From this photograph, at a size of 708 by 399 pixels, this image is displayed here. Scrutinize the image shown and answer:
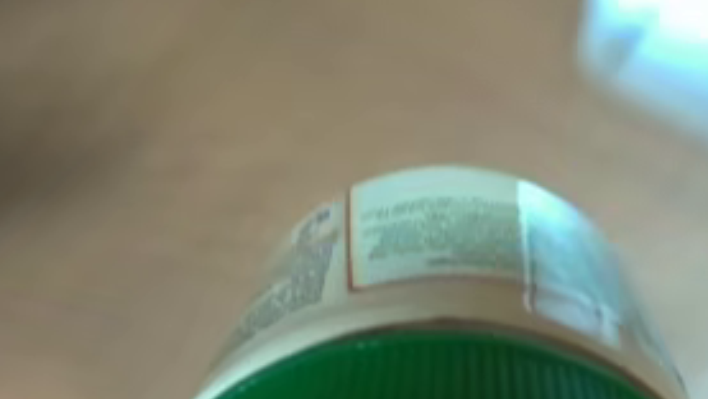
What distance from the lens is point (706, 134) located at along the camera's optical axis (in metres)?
0.297

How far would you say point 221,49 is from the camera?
372 mm

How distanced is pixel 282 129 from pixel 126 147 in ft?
0.233

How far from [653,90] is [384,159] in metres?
0.107

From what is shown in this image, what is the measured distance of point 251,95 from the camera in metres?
0.360

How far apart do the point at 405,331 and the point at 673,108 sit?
257mm

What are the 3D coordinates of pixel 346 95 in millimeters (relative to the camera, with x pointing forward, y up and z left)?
(347, 42, 2)

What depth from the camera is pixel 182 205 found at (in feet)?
1.162

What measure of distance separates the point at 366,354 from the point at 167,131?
30.5cm

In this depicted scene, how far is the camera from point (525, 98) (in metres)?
0.323

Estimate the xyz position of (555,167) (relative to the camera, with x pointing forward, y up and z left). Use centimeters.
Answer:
(31.0, 1.2, -7.7)

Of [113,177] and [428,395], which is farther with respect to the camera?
[113,177]

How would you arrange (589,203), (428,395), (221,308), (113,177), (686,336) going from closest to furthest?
(428,395)
(686,336)
(589,203)
(221,308)
(113,177)

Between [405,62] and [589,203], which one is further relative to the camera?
[405,62]

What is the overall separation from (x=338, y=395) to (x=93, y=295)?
30.2 cm

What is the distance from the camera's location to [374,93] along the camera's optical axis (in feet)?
1.126

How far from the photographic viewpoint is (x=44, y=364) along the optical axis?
0.352 m

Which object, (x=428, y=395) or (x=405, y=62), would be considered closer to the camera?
(x=428, y=395)

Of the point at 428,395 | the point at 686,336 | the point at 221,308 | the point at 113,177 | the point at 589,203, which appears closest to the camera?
the point at 428,395

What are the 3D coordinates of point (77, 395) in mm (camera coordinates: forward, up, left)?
(343, -79, 110)

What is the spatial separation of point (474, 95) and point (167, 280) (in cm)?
14.4

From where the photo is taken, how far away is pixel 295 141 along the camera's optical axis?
34.8 centimetres

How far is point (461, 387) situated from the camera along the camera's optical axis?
71mm
